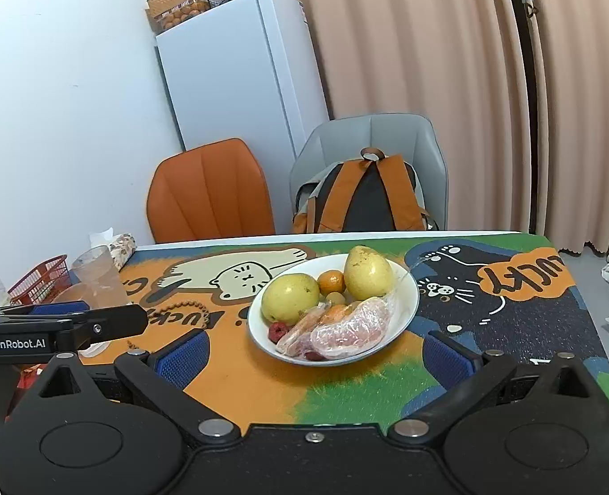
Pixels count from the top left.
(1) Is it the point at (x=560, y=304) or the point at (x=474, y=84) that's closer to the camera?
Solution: the point at (x=560, y=304)
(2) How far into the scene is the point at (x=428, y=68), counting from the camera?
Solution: about 4.1 feet
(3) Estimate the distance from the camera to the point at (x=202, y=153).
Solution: about 4.0 feet
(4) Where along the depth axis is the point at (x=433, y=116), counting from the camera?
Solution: about 4.5 feet
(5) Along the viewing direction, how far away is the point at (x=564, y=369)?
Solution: about 0.2 feet
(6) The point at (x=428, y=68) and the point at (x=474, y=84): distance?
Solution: about 0.7 feet
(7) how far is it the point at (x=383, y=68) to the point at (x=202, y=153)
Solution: about 3.0 feet
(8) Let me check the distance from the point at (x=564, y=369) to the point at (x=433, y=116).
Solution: about 5.1 feet
